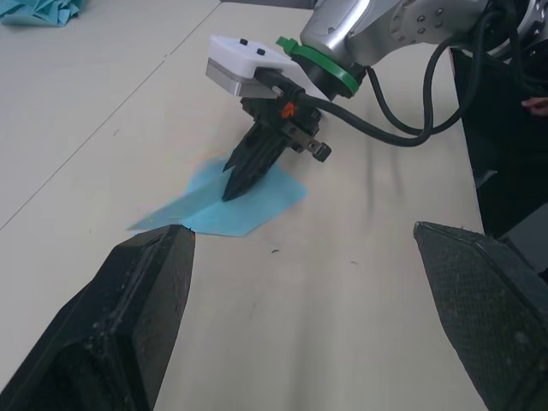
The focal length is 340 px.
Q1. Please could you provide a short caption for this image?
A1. Robot gripper handling a thin sheet

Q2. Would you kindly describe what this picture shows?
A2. Seen between two dark gripper fingers, a robot arm with a black gripper holds or presses a thin light-blue sheet on a pale tabletop, with more blue material at the top left.

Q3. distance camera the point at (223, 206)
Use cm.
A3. 29.1 centimetres

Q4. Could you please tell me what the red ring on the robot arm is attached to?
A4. The ring on the robot arm is actually green, and it sits near the wrist just behind the gripper.

